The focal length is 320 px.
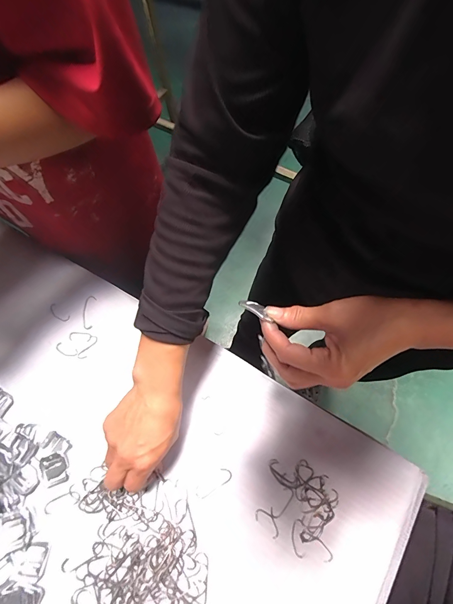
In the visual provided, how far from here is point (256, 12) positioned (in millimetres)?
186

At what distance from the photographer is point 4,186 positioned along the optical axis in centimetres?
36.0

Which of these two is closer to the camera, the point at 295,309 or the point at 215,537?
the point at 295,309

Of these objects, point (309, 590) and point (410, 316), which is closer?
point (410, 316)

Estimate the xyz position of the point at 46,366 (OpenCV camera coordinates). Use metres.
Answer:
(-0.240, 0.085, 0.426)

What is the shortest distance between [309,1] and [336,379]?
0.760 feet

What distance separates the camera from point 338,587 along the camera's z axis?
31.4 cm

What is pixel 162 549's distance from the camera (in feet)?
1.093

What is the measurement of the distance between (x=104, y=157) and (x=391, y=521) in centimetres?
51.9

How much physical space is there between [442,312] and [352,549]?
0.262 meters

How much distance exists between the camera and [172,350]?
0.305 meters

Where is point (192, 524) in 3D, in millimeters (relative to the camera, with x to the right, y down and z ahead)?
(-36, 239, 343)

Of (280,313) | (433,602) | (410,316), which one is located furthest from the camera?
(433,602)

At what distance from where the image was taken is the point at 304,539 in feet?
1.090

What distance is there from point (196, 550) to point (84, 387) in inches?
8.94

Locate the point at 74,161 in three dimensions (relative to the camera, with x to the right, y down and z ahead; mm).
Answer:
(-175, -162, 369)

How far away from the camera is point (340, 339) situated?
0.804 ft

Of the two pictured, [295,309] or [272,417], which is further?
[272,417]

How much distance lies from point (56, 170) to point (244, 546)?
0.456 m

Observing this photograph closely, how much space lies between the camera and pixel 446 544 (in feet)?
1.197

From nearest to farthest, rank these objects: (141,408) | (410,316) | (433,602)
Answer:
1. (410,316)
2. (141,408)
3. (433,602)

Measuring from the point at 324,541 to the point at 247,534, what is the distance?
0.262 feet

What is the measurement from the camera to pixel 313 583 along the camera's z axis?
31.7cm
